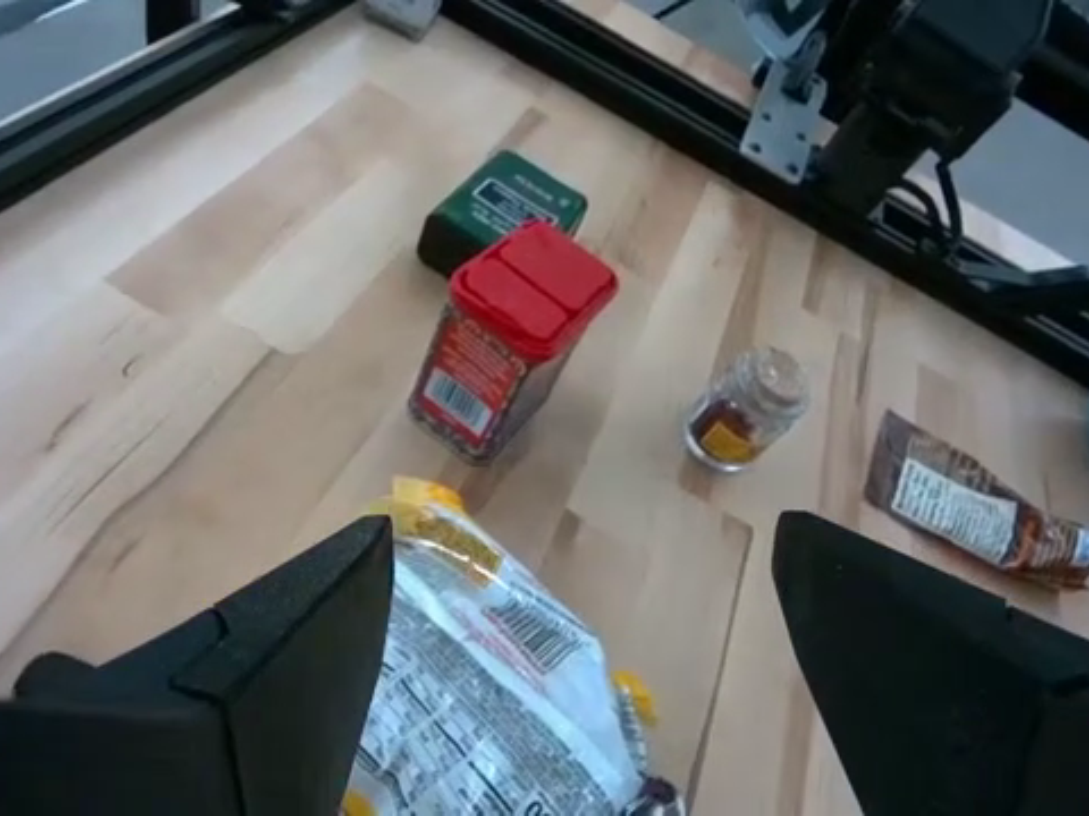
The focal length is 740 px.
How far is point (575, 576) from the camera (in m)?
0.306
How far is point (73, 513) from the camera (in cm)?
25.3
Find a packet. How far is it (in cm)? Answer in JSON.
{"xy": [931, 483], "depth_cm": 40.4}
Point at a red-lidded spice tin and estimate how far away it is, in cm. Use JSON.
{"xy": [532, 286], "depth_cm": 27.3}
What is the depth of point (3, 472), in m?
0.253
